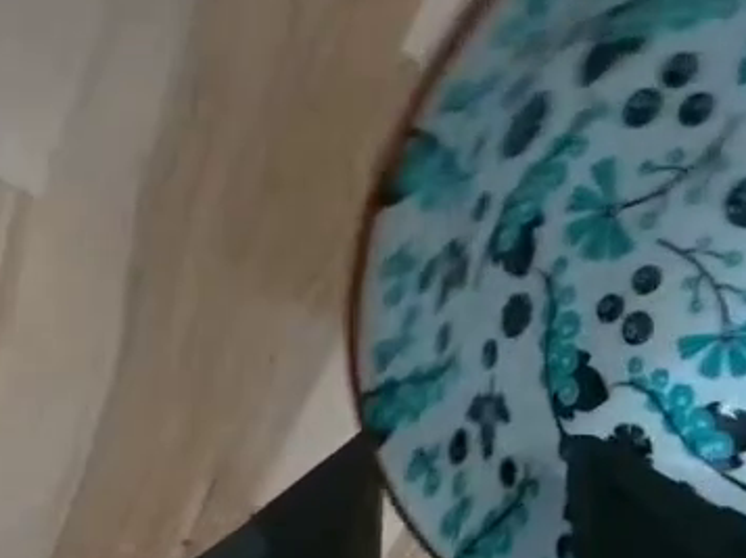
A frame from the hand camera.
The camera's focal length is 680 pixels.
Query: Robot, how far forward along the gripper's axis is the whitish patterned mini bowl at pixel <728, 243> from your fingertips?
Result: 1.8 centimeters
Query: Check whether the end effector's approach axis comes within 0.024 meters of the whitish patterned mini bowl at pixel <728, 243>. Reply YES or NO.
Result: NO
